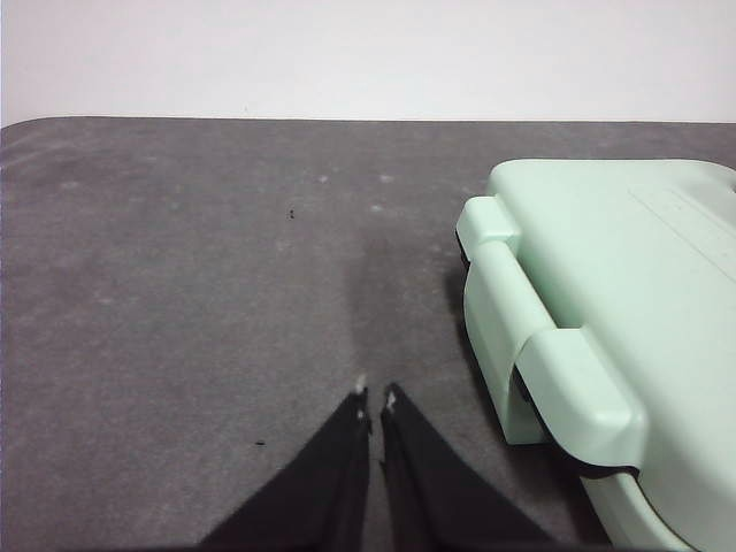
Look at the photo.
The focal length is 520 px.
[request] Which one is closer up, pixel 340,254 or pixel 521,22? Tell me briefly.
[reply] Pretty sure it's pixel 340,254.
[request] Which one is closer up, pixel 285,412 or the flat griddle at pixel 608,299? Tell me briefly.
[reply] Pretty sure it's the flat griddle at pixel 608,299.
[request] Which one is closer up, pixel 14,28 or pixel 569,354? Tell me briefly.
[reply] Pretty sure it's pixel 569,354.
[request] What's the z-distance of pixel 562,121 from the camera? Tell me briefly.
[reply] I'd say 71.9 centimeters.
[request] Camera-to-pixel 476,142 range? Tell me briefly.
[reply] About 63.6 centimeters.
